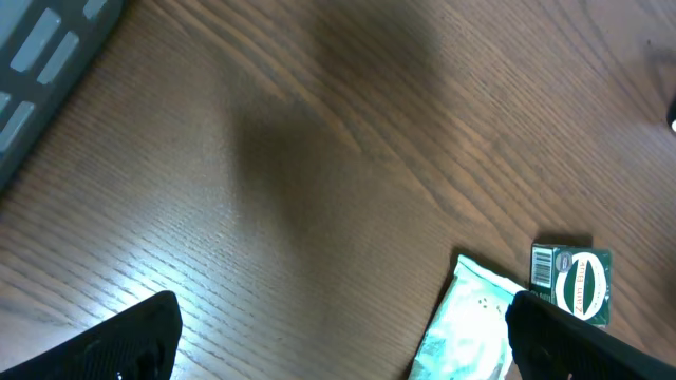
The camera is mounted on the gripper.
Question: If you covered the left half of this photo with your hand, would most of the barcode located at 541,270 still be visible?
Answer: yes

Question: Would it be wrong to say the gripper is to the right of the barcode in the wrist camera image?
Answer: yes

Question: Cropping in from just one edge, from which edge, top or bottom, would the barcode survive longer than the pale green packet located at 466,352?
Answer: bottom

